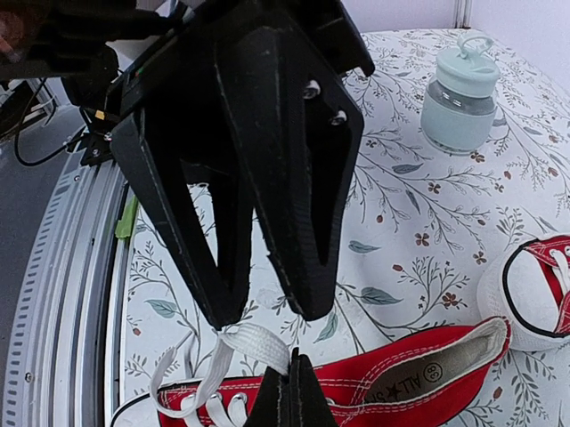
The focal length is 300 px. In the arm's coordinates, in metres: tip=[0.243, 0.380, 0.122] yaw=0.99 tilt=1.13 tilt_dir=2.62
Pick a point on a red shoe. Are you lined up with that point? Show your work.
Red shoe: at (422, 378)
Where the gripper would land if it went straight down: (311, 392)
Gap right in the image ≈ 0.071 m
Gap up in the image ≈ -0.001 m
Image right, in the arm's axes = (cos(yaw), sin(yaw)) = (cos(0.99), sin(0.99)) = (0.549, 0.836)
Image up, in the arm's axes = (-sin(yaw), cos(yaw)) = (-0.836, 0.549)
Move = gap right × image right + gap up × image up = 0.071 × (0.549, 0.836) + (-0.001) × (-0.836, 0.549) = (0.040, 0.059) m
Target = tip + move = (0.243, 0.380) + (0.040, 0.059) = (0.283, 0.439) m
Length of the move = √(0.040² + 0.059²) = 0.071 m
Lined up (within 0.02 m)? 0.071 ≥ 0.02, so no
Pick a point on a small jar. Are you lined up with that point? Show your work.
Small jar: at (460, 101)
Where the gripper would land if it went straight down: (311, 392)
Gap right in the image ≈ 0.164 m
Gap up in the image ≈ 0.217 m
Image right, in the arm's axes = (cos(yaw), sin(yaw)) = (cos(0.99), sin(0.99)) = (0.549, 0.836)
Image up, in the arm's axes = (-sin(yaw), cos(yaw)) = (-0.836, 0.549)
Move = gap right × image right + gap up × image up = 0.164 × (0.549, 0.836) + 0.217 × (-0.836, 0.549) = (-0.091, 0.256) m
Target = tip + move = (0.243, 0.380) + (-0.091, 0.256) = (0.152, 0.636) m
Length of the move = √((-0.091)² + 0.256²) = 0.272 m
Lined up (within 0.02 m)? 0.272 ≥ 0.02, so no
